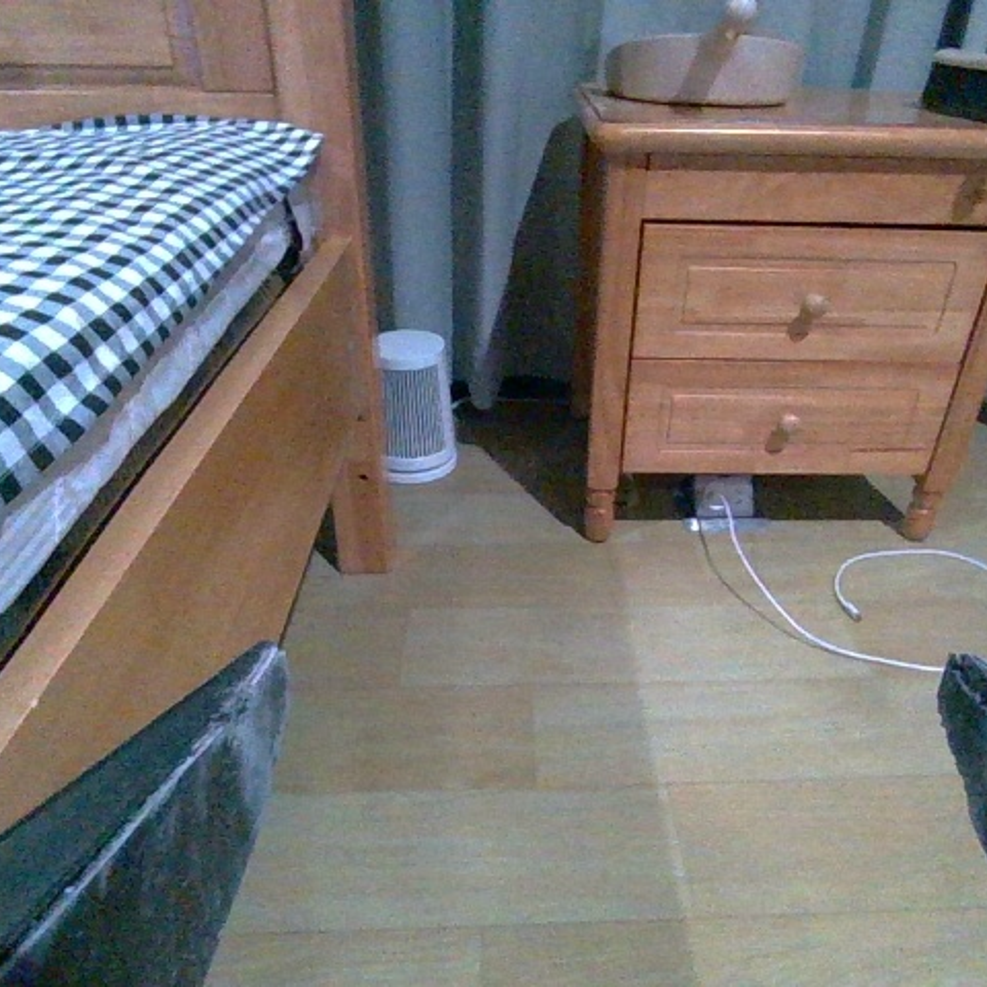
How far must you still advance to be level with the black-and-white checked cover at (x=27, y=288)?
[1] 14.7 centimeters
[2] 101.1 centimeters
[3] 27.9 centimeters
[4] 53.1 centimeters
[3]
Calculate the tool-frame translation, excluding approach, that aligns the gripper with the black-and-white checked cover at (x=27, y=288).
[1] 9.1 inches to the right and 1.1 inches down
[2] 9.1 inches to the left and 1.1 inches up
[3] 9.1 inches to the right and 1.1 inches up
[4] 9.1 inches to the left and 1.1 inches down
[4]
